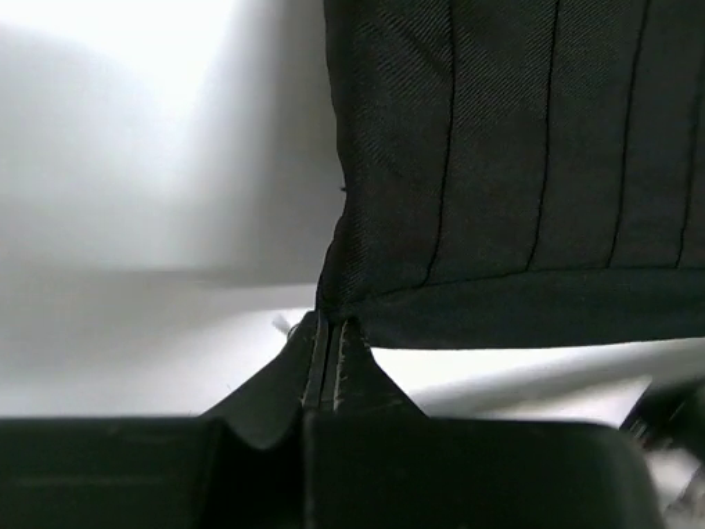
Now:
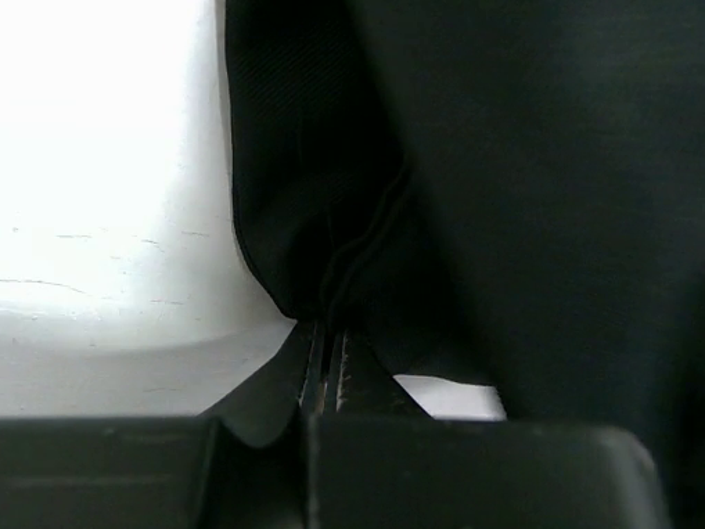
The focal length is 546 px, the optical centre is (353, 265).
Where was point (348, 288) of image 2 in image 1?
moved
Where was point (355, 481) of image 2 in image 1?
on the gripper
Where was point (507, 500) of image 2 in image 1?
on the gripper
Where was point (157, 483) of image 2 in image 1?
on the gripper
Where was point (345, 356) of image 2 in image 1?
on the gripper
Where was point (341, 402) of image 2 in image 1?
on the gripper
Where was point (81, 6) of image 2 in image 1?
out of view
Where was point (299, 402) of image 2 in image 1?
on the gripper
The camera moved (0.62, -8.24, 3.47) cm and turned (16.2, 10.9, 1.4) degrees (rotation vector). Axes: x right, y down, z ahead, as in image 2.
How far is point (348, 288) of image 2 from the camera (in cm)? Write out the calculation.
Match in image 1: it moved, so can't triangulate
Depth by eye ~ 13.9 cm
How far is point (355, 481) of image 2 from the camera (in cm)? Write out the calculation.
Match in image 1: it moves with the camera, so can't triangulate
Depth by eye ~ 3.2 cm
